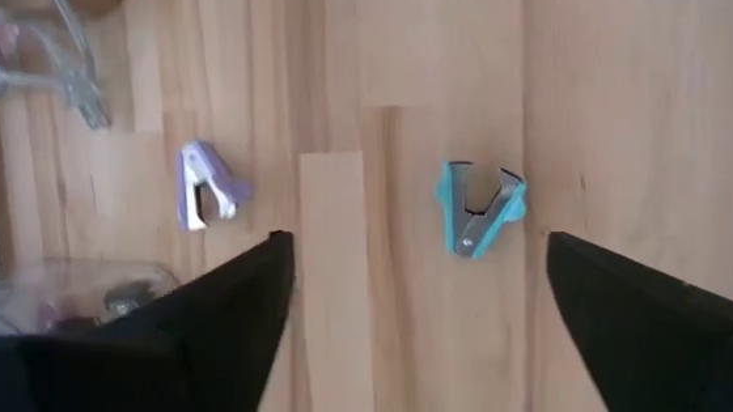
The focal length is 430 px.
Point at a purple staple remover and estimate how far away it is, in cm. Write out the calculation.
Location: (202, 169)
Edges: (178, 185), (248, 185)
Apparent span = 248 - 178 = 70 px
Real span: about 4.3 cm
Depth = focal length * real span / apparent span = 430 * 4.3 / 70 = 26.4 cm
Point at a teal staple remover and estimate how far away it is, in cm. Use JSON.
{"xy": [471, 226], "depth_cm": 23.3}
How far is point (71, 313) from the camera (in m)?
0.304
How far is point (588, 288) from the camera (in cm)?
8.9
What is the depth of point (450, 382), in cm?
25.9
